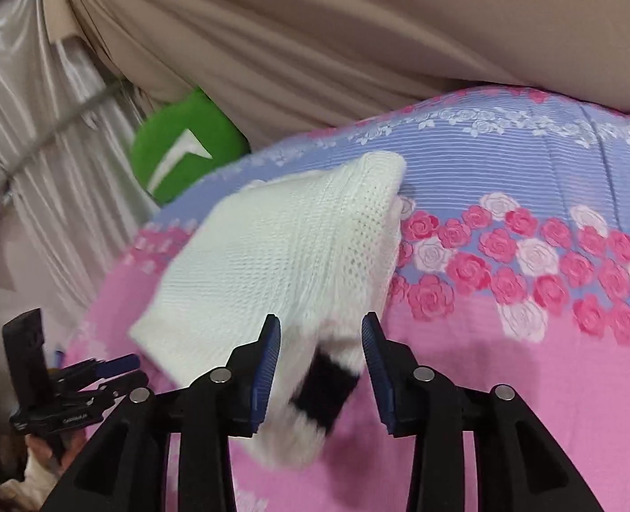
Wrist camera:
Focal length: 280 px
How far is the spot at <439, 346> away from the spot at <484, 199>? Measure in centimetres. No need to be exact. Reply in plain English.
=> The distance from the spot at <439, 346> to the spot at <484, 199> is 13 cm.
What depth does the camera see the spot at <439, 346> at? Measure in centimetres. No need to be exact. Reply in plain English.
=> From the lens, the spot at <439, 346> is about 16 cm away.
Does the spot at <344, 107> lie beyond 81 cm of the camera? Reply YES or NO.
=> NO.
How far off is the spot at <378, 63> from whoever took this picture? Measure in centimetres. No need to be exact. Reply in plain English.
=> The distance from the camera to the spot at <378, 63> comes out to 36 cm.
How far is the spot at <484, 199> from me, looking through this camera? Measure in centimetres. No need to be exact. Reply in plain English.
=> Along the camera's viewing axis, the spot at <484, 199> is 20 cm out.
